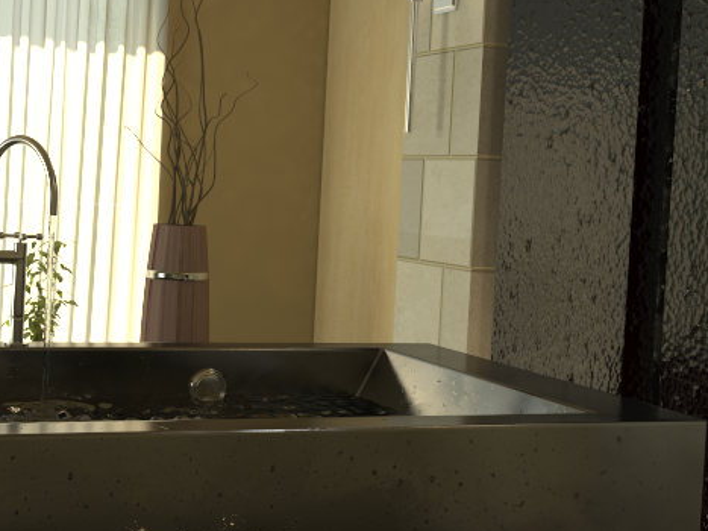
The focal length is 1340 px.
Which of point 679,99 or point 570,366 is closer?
point 679,99

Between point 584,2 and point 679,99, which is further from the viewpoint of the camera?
point 584,2

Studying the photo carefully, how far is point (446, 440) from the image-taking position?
2223 millimetres

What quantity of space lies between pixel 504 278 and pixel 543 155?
1.19 feet

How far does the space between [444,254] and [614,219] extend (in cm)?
79

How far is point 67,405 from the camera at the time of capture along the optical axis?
2.86m

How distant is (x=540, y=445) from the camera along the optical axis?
2.30 m

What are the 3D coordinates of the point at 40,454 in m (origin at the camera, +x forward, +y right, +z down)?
(1.95, -0.46, 0.28)

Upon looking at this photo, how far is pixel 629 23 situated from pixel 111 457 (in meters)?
1.74

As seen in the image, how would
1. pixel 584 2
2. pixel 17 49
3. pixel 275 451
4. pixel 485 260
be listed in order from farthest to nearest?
pixel 17 49, pixel 485 260, pixel 584 2, pixel 275 451

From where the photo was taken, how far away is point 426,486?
7.26 feet

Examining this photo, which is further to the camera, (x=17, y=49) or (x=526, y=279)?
(x=17, y=49)

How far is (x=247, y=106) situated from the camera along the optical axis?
5398 mm

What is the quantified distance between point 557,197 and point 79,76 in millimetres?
2359

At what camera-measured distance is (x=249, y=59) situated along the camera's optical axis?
17.7 feet

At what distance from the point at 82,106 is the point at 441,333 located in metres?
1.93

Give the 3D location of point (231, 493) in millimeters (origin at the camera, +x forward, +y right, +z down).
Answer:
(2073, -190, 352)

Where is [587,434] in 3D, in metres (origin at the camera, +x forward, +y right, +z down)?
(2.34, 0.40, 0.29)

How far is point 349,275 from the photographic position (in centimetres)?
528

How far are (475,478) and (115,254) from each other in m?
3.15

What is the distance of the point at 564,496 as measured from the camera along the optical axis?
2325 millimetres

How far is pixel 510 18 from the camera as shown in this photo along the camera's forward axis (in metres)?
3.62

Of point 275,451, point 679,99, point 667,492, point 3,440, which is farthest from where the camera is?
point 679,99
